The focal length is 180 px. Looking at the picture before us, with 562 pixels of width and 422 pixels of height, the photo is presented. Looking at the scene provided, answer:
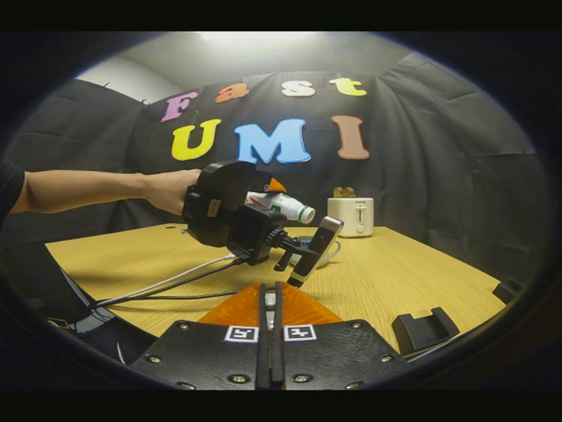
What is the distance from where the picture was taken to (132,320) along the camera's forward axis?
10.4 cm

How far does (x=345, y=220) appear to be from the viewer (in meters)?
0.577

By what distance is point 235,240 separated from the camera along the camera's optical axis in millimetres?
220

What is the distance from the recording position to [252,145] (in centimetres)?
82.5

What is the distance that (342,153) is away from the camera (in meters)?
0.788

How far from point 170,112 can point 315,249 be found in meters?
1.351

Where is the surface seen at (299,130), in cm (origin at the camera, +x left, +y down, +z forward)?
(-10.6, -46.1, 79.9)

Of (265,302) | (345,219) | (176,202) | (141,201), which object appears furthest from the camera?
(141,201)

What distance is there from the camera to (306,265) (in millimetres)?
204

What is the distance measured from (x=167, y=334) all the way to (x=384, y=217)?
0.943 meters

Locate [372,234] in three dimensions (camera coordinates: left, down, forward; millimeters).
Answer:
(-337, 86, 577)

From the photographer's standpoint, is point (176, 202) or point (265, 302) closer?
point (265, 302)

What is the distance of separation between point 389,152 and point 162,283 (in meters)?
1.071

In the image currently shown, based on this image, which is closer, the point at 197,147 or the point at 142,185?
the point at 142,185

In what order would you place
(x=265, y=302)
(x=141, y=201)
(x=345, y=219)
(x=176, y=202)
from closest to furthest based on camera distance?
(x=265, y=302)
(x=176, y=202)
(x=345, y=219)
(x=141, y=201)

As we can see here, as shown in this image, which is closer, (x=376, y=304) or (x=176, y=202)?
(x=376, y=304)

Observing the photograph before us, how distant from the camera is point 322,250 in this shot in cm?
19.9

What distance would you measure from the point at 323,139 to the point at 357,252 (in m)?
0.642

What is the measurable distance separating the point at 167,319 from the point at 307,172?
31.60 inches

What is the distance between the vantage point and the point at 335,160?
793 mm

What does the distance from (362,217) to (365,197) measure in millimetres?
283

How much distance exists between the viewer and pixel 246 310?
8.9 cm

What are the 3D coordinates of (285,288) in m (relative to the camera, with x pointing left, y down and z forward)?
(-0.005, 0.067, 0.125)
